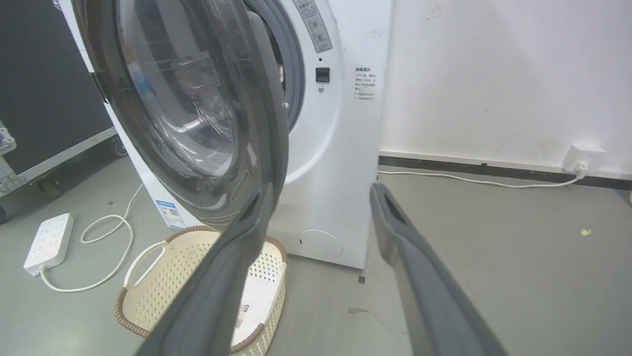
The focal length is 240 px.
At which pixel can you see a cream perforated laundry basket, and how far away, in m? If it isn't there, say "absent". x=173, y=272, 0.562 metres
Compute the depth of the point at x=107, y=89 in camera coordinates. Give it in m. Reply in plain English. Roughly 0.451 metres from the viewpoint.
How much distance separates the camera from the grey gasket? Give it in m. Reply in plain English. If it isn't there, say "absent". Maybe 0.390 metres.
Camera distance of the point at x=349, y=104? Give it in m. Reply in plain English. The depth is 0.374 metres.
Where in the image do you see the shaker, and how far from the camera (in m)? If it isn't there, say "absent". absent
